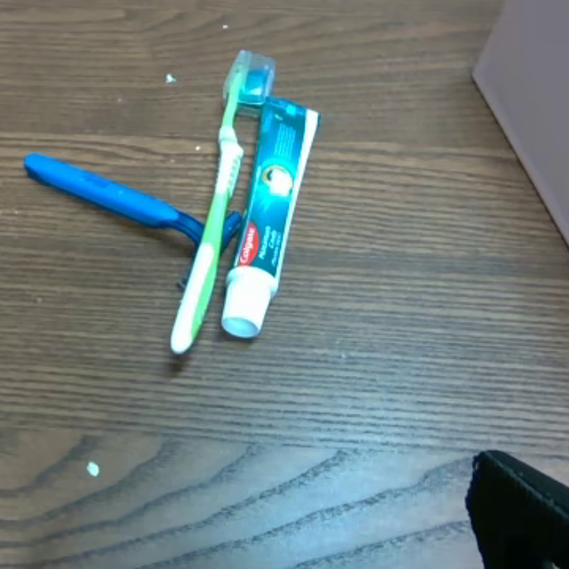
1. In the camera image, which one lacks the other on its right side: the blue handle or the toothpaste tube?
The toothpaste tube
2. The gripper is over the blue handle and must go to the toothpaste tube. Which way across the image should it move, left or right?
Right
